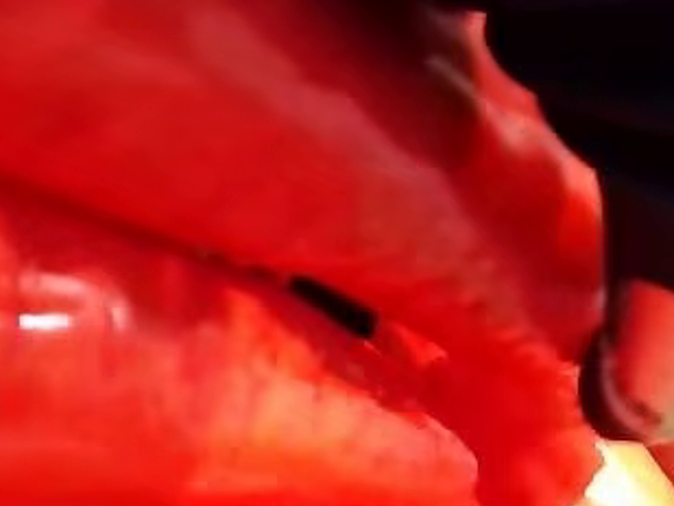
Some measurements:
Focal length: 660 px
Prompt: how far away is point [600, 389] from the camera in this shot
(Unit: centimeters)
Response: 8.2 centimeters.

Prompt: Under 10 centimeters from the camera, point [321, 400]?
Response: Yes.

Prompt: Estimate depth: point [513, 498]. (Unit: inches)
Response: 4.2 inches.

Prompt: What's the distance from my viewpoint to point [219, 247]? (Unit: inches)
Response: 2.5 inches.

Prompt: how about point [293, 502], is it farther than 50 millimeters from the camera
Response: Yes.

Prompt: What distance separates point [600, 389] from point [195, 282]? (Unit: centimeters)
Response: 5.2 centimeters.

